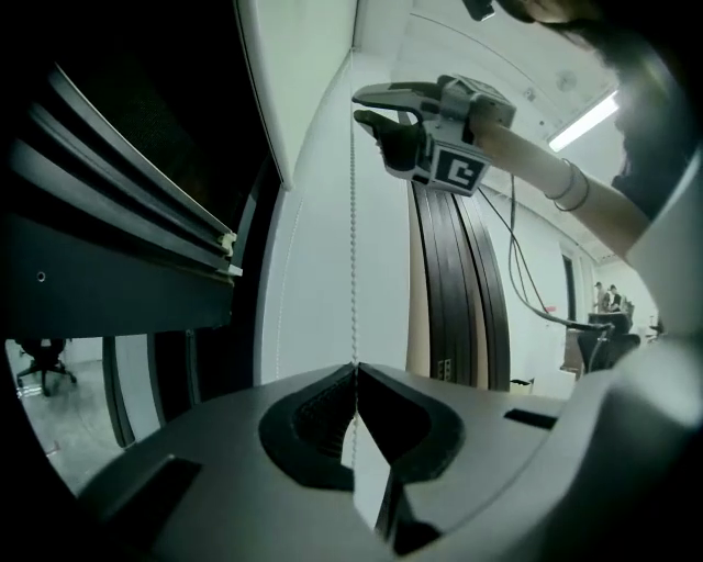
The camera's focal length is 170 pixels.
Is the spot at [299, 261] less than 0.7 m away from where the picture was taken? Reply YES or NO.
YES
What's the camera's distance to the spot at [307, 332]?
0.258 m
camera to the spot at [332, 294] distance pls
0.270 m
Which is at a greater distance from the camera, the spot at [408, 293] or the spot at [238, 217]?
The spot at [408, 293]
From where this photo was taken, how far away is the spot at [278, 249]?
0.264 m
